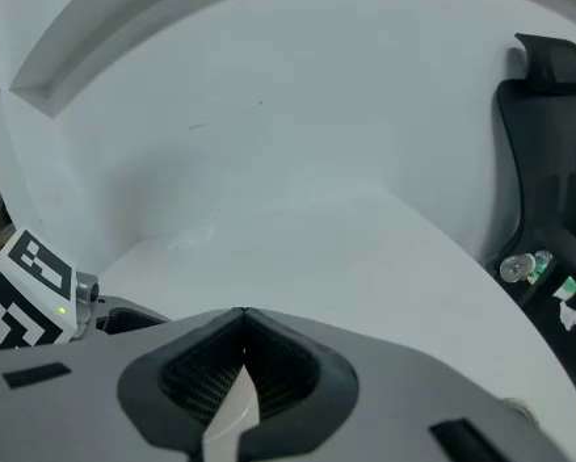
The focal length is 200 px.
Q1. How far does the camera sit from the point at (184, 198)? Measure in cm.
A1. Its depth is about 50.4 cm.

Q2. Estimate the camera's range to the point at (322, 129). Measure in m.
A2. 0.422 m from the camera.

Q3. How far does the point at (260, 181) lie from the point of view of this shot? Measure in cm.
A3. Maybe 48.2 cm.

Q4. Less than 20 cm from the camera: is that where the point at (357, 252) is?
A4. Nope

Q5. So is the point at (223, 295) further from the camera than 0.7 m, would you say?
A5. Nope

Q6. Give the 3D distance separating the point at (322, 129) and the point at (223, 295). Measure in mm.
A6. Estimated: 401 mm.

